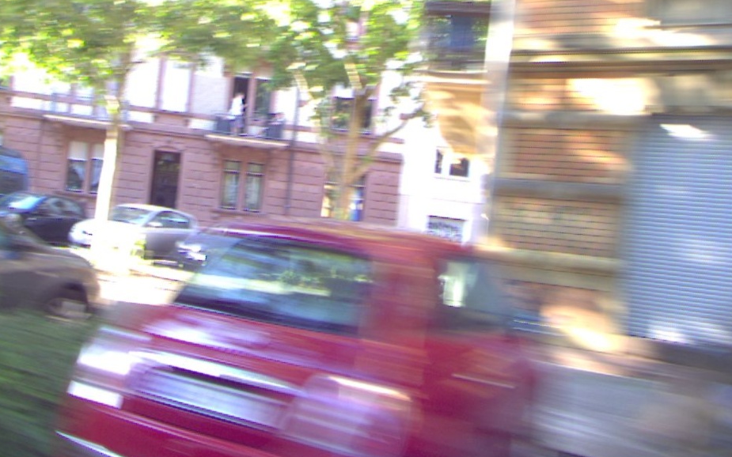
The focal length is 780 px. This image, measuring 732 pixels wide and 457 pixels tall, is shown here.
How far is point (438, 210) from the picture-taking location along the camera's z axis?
33417 millimetres

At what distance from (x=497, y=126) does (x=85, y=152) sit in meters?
25.0

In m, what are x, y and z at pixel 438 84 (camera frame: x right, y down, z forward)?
(1.03, -2.01, 11.51)

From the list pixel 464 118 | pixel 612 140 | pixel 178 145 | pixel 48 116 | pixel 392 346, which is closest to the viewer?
pixel 392 346

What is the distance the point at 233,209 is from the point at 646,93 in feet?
80.6

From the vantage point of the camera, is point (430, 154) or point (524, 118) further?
point (430, 154)

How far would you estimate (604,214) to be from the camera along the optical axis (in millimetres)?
9498

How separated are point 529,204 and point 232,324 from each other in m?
7.20

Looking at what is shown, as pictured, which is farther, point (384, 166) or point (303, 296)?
point (384, 166)

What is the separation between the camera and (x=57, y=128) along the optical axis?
29.8 metres

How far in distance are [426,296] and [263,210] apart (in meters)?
29.2

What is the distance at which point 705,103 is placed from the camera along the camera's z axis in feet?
29.6

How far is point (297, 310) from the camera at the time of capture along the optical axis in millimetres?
4099

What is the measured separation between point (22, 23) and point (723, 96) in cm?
1119

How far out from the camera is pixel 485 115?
1146 cm

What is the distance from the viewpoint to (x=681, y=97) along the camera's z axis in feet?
30.2

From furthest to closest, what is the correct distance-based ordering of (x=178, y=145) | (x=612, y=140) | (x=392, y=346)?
(x=178, y=145)
(x=612, y=140)
(x=392, y=346)

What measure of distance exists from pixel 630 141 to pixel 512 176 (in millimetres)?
1399

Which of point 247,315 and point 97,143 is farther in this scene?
point 97,143

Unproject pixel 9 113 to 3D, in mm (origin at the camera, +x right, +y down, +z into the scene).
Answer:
(-14292, -4467, 30242)

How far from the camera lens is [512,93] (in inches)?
394

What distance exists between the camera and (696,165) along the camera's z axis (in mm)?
9270

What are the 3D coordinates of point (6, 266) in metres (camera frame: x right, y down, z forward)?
(-3.10, 0.31, 6.48)
